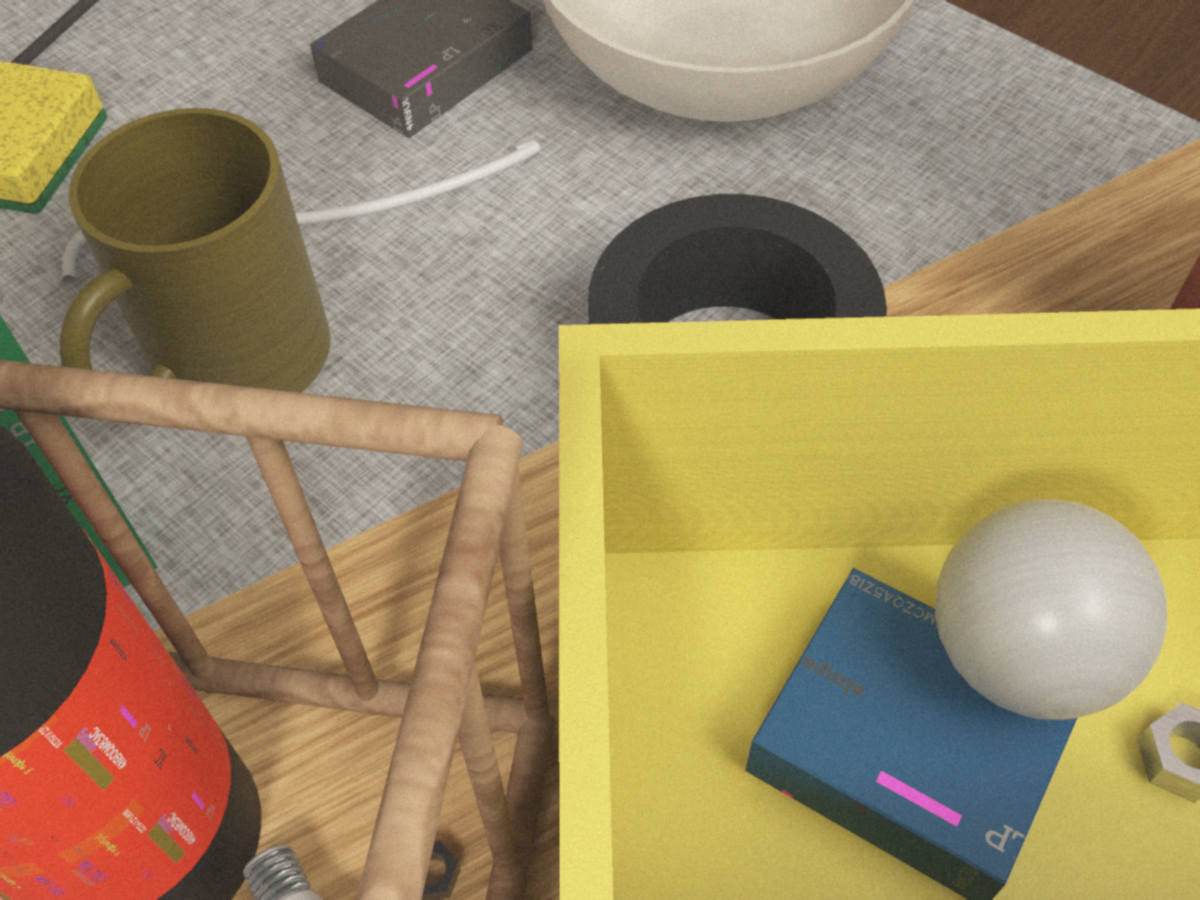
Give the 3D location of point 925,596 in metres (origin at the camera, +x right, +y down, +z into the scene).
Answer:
(0.118, 0.053, 0.451)

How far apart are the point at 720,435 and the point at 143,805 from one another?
20.2 cm

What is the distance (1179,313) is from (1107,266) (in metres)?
0.184

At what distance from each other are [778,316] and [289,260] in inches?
8.00

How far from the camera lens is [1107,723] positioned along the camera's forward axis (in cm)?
42.2

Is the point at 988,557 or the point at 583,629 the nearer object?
the point at 583,629

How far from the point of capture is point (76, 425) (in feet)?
1.658

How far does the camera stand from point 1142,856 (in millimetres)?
397

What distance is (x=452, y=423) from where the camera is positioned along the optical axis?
283 millimetres

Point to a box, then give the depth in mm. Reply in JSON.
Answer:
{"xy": [906, 743], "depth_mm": 390}

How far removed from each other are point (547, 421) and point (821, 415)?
142 millimetres

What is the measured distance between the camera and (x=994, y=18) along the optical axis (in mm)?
2074

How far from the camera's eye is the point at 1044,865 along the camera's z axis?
0.395m

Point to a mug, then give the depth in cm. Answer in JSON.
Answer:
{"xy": [211, 283], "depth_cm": 44.4}

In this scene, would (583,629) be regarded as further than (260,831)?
No

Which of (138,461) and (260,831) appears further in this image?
(138,461)

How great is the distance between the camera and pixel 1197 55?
201.1cm

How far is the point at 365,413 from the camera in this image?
285mm

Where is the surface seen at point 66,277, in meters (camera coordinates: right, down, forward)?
(-0.237, -0.077, 0.552)
